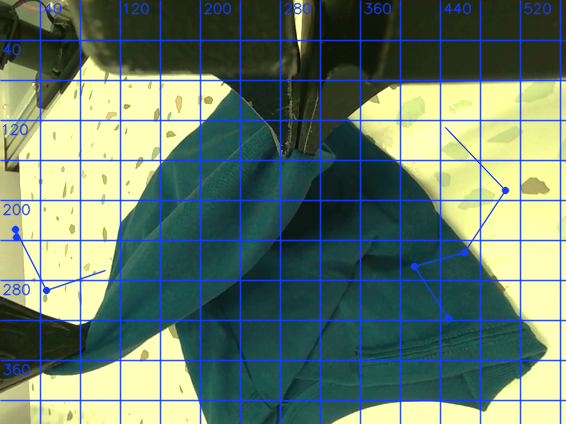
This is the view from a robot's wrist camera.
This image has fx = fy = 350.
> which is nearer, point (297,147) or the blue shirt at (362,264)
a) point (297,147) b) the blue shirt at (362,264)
a
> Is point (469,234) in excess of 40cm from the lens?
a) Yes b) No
b
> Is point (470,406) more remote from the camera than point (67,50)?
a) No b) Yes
a
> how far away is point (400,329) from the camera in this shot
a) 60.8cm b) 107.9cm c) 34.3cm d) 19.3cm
d
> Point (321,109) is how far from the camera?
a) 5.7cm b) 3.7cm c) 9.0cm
c
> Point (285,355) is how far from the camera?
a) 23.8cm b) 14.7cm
a
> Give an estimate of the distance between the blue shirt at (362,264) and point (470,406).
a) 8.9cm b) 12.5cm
a
